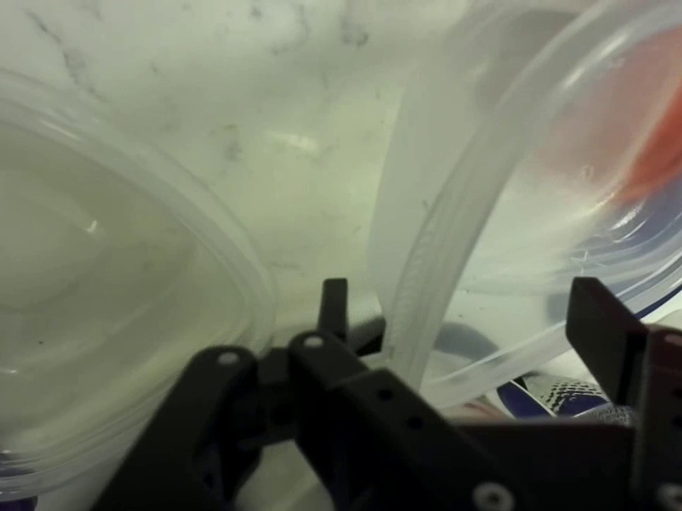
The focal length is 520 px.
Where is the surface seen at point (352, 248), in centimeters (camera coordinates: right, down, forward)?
(0.7, -0.4, 30.3)

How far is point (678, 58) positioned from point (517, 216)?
4.11 inches

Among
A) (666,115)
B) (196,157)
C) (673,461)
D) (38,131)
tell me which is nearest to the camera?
(673,461)

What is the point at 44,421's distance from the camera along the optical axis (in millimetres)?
279

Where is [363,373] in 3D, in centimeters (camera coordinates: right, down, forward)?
(0.5, 2.4, 10.4)

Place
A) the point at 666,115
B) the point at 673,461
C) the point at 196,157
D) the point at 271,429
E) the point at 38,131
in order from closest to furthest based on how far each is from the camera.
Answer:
the point at 673,461, the point at 271,429, the point at 38,131, the point at 196,157, the point at 666,115

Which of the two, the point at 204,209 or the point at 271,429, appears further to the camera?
the point at 204,209

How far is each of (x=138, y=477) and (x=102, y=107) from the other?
160mm

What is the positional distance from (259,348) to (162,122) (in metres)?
0.154

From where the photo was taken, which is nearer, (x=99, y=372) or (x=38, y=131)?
(x=38, y=131)

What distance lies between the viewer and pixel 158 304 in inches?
10.41

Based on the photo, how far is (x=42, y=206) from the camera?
215mm

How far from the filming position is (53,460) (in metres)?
0.285

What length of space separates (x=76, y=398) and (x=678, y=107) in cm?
34.5

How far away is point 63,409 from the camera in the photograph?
0.280 m

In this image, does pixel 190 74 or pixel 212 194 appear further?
pixel 212 194

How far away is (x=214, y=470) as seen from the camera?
3.58 inches

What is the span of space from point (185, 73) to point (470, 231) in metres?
0.143

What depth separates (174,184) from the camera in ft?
0.753

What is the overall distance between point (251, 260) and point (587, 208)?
0.184 metres

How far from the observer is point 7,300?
0.233 metres

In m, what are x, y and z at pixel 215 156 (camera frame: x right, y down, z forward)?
(-0.055, -0.044, 0.233)

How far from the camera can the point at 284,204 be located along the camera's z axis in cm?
26.5
